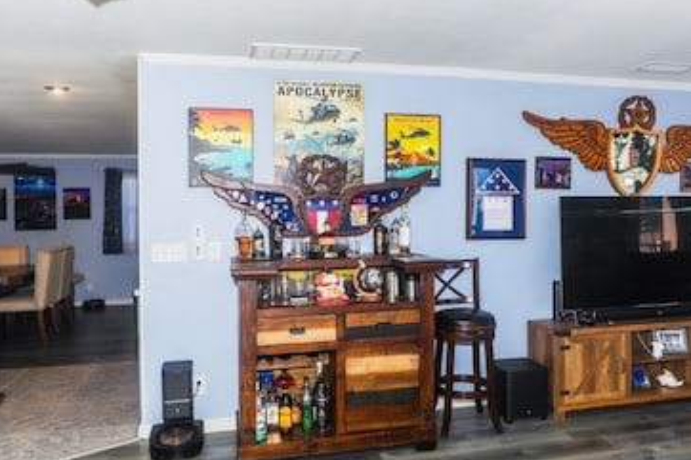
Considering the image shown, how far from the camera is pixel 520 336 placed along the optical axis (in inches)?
163

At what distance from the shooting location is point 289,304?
323 centimetres

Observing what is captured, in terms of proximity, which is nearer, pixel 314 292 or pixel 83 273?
pixel 314 292

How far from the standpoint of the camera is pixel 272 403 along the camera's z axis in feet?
11.0

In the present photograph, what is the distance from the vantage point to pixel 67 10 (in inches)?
111

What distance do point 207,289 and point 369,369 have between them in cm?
122

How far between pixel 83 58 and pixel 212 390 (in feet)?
7.69

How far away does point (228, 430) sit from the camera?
3717 mm

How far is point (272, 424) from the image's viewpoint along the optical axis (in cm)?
330

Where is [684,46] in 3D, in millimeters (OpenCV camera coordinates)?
(2153, -1163, 3387)

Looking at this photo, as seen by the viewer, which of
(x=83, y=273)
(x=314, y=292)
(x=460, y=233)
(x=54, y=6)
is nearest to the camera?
(x=54, y=6)

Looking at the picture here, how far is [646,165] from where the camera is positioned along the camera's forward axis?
428 centimetres

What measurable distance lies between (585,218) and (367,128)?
1693 mm

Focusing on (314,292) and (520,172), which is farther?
(520,172)

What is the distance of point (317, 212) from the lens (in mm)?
3689

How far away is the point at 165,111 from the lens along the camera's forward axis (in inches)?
141

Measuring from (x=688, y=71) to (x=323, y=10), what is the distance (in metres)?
2.92

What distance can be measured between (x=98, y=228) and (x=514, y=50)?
7820 mm

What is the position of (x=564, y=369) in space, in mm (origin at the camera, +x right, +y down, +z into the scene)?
(1488, 942, 3719)

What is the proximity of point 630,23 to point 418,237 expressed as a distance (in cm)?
188

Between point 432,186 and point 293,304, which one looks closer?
point 293,304

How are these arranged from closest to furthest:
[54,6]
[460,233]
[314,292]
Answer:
[54,6], [314,292], [460,233]

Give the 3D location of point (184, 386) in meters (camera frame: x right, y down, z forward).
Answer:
(-0.99, 0.96, 3.46)
